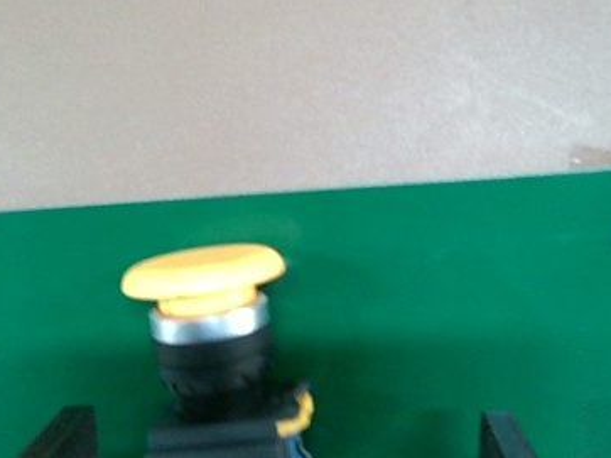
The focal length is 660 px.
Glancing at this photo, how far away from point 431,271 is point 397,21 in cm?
11.7

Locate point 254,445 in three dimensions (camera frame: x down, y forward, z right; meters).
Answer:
(0.050, 0.156, -0.012)

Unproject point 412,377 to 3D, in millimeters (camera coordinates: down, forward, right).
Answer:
(39, 175, 29)

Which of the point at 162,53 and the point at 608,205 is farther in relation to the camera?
the point at 162,53

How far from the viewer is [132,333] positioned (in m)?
0.186

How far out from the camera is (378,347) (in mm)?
176

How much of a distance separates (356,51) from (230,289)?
0.405ft

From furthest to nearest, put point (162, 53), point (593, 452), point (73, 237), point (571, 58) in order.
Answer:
point (162, 53) → point (571, 58) → point (73, 237) → point (593, 452)

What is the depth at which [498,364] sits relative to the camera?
0.563ft

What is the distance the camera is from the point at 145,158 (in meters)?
0.261

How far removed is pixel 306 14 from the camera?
253 millimetres

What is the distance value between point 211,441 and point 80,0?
193 mm

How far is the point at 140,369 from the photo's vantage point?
185 mm

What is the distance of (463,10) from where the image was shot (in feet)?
0.800

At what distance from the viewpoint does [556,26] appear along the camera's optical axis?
23.8 centimetres

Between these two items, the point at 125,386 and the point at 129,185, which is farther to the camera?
the point at 129,185

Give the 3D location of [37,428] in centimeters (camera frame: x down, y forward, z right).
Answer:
(5.5, 18.9, -7.5)

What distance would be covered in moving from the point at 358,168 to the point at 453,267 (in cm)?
8.5

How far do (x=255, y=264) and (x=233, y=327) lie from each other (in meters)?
0.017

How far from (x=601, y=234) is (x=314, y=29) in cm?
13.8

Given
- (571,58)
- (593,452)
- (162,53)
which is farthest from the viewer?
(162,53)

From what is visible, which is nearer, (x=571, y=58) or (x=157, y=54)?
(x=571, y=58)

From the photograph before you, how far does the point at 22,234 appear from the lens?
0.625 ft
